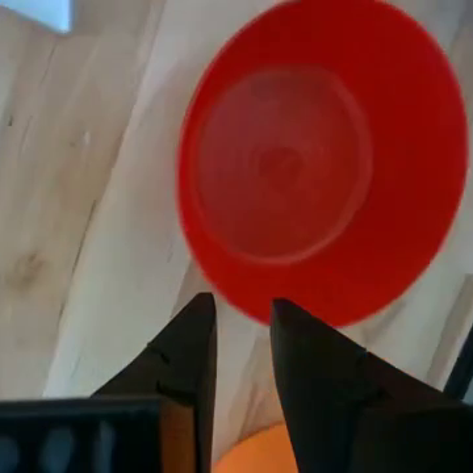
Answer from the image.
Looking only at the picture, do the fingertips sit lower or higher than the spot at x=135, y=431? higher
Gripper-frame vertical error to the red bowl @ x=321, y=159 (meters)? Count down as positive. -0.025
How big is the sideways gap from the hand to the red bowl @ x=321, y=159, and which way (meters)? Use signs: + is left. -0.039
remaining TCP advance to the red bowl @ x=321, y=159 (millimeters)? 95
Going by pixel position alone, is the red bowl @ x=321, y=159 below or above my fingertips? above
